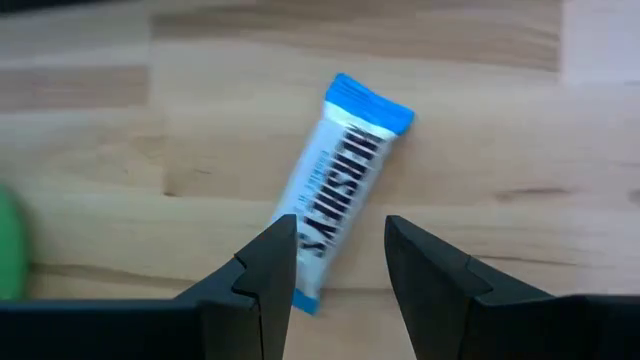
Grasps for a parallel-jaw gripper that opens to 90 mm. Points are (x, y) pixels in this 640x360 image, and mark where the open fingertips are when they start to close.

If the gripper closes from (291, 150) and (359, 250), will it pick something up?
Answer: No

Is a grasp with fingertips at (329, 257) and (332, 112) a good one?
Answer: No

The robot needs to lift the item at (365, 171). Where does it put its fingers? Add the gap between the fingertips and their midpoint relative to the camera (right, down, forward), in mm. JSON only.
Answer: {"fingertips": [[272, 168], [383, 225]], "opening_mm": 51, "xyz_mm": [3, 7, 132]}

